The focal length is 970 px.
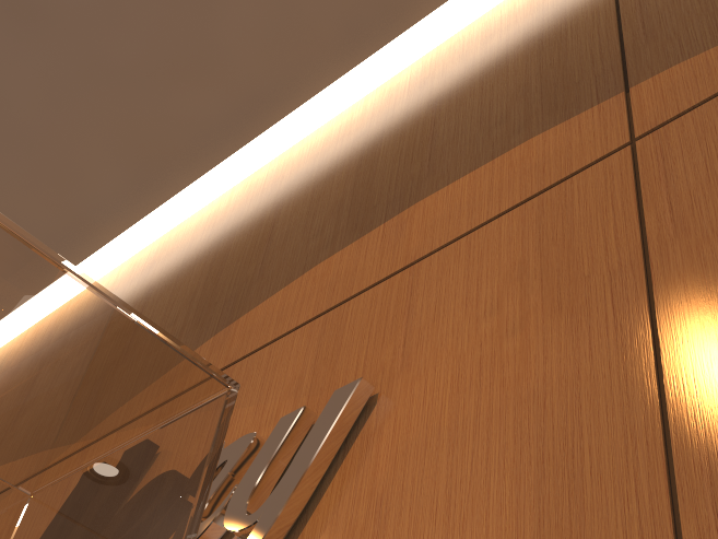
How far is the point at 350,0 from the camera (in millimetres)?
2190

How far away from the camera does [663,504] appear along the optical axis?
41.0 inches

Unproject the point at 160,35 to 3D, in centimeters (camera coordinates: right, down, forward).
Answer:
(-47, -56, 233)

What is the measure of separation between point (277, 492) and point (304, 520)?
63mm

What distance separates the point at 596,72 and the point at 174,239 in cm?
145

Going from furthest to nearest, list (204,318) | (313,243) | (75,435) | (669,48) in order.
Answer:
(204,318), (313,243), (669,48), (75,435)

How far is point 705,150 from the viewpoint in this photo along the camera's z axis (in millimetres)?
1354

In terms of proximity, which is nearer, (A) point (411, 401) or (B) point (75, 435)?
(B) point (75, 435)

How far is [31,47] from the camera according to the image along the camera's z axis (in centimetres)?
241

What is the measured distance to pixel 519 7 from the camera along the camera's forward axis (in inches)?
82.8

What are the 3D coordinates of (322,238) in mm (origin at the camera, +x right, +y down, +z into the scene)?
(-76, -66, 2082)

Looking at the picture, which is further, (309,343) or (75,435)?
(309,343)

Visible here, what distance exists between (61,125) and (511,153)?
4.41ft

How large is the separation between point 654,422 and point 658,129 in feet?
1.76

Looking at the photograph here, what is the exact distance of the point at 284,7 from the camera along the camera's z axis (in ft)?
7.30

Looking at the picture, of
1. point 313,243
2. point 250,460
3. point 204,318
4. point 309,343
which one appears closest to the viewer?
point 250,460

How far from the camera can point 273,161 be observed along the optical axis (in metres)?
2.60

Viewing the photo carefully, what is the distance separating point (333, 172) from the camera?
7.42 ft

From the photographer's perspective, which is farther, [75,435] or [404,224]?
[404,224]

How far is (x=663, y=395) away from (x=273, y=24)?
1.45 metres

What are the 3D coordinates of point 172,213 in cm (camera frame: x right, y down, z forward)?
(-53, -16, 280)

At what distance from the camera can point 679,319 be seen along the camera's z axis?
3.91 ft

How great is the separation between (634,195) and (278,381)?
0.77m
